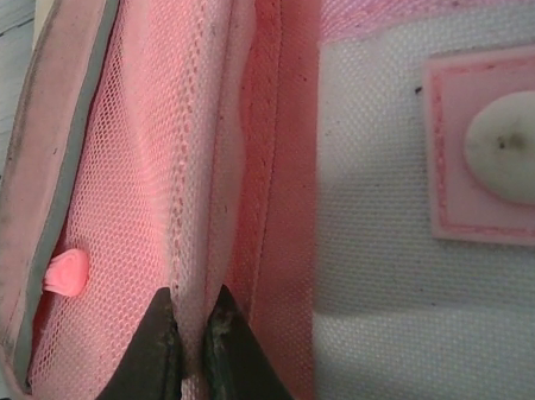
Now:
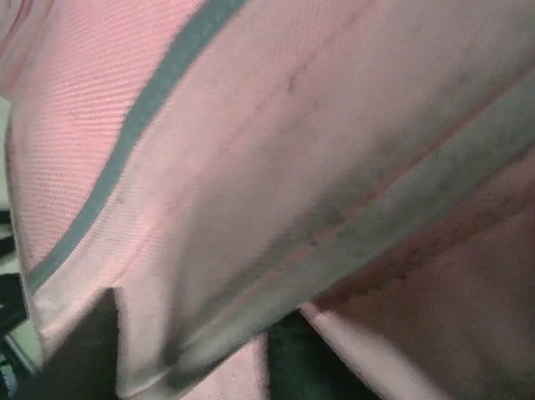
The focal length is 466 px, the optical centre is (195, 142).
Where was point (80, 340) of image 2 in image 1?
on the gripper
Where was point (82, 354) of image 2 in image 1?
on the gripper
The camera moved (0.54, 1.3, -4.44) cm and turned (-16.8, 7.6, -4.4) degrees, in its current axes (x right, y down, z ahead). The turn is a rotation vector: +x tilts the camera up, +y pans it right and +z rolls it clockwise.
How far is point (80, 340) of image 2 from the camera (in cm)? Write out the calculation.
Match in image 1: it moves with the camera, so can't triangulate
Estimated depth ~ 8.2 cm
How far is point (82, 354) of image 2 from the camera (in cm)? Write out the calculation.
Match in image 1: it moves with the camera, so can't triangulate
Estimated depth ~ 7.9 cm
